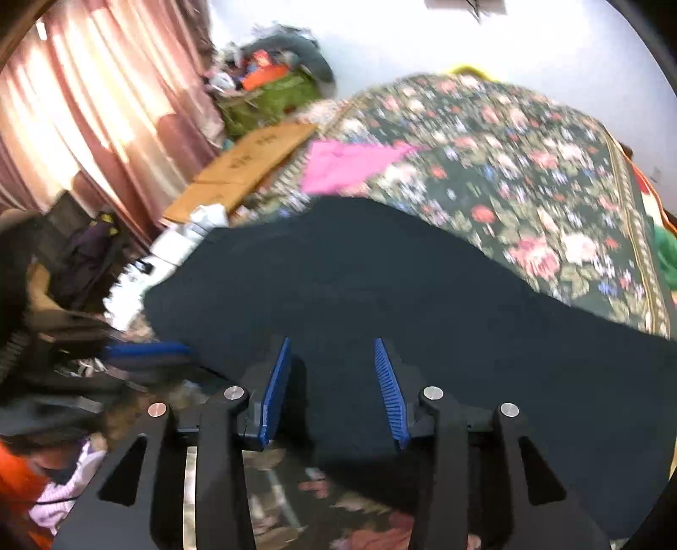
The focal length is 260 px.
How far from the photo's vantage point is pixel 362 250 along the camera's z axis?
22.1cm

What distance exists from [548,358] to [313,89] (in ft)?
6.054

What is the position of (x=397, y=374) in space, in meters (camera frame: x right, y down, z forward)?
(0.023, 0.033, 0.086)

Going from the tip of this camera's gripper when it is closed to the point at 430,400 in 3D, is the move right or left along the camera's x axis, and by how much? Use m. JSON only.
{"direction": "right", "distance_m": 0.030}

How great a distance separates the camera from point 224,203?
1.942ft

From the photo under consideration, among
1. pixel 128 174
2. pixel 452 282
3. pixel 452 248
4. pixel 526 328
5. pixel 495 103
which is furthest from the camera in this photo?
pixel 128 174

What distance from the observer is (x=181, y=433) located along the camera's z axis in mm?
61

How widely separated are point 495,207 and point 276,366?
0.981 feet

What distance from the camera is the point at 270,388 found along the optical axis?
80 millimetres

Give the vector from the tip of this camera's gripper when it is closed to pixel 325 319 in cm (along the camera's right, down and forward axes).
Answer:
(-0.5, -1.0, 4.9)

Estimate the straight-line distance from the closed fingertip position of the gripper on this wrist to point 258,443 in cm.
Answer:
7.1

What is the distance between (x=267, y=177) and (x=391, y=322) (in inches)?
23.97

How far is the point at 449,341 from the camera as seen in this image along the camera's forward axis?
0.151 m

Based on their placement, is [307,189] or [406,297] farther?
[307,189]

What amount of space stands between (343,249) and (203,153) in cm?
167.7

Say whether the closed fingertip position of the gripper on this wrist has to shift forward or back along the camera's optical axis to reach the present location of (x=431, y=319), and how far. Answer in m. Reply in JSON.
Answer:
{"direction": "forward", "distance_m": 0.035}

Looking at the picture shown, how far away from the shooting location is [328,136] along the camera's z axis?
0.559 meters

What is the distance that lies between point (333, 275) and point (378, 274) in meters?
0.036

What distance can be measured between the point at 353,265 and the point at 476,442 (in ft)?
0.542

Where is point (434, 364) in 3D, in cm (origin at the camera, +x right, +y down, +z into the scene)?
(6.2, 4.9, 14.2)

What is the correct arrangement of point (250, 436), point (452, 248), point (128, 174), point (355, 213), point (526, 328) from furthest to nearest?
point (128, 174) > point (355, 213) > point (452, 248) > point (526, 328) > point (250, 436)

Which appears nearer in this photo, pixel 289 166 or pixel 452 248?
pixel 452 248

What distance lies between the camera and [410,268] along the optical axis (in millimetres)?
198

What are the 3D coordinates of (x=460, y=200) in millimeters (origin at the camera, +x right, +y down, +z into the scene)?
(155, -98, 277)

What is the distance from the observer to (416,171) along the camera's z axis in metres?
0.315

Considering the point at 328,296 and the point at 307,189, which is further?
the point at 307,189

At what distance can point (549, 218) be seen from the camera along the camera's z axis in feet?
0.773
